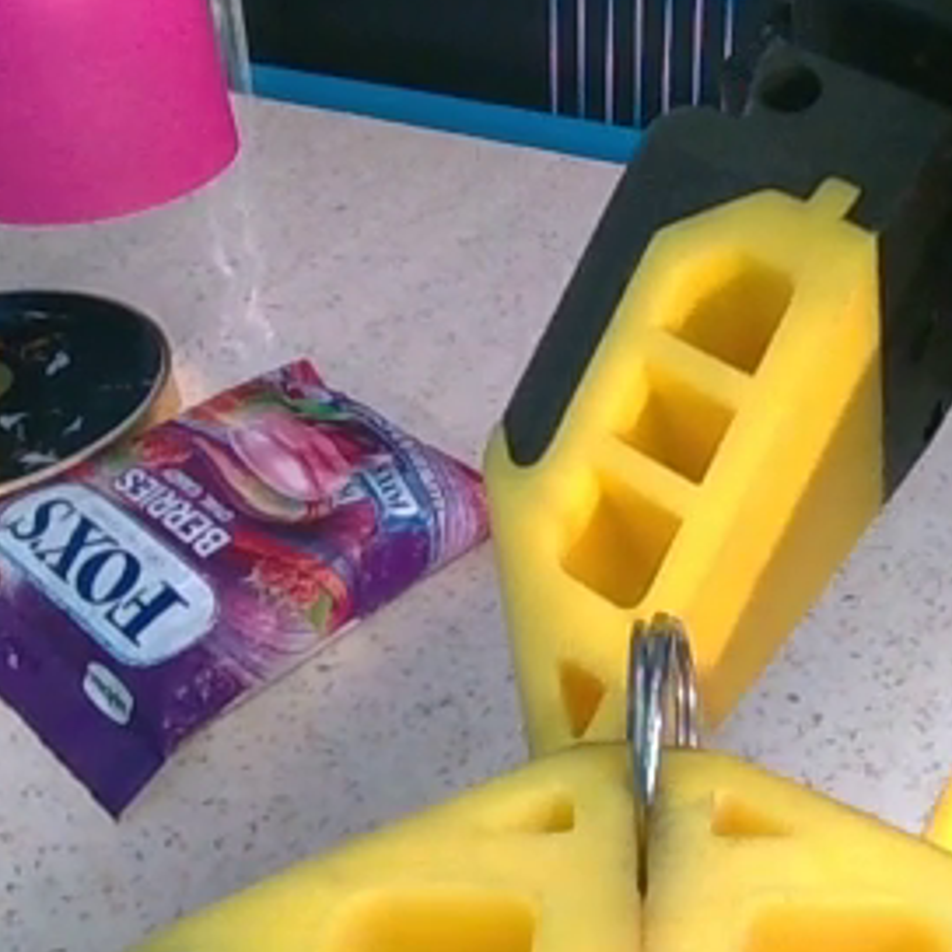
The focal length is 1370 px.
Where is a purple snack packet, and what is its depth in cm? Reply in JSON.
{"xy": [131, 593], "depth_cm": 40.9}
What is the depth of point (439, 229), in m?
0.684
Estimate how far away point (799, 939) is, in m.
0.072
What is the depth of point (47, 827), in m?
0.368
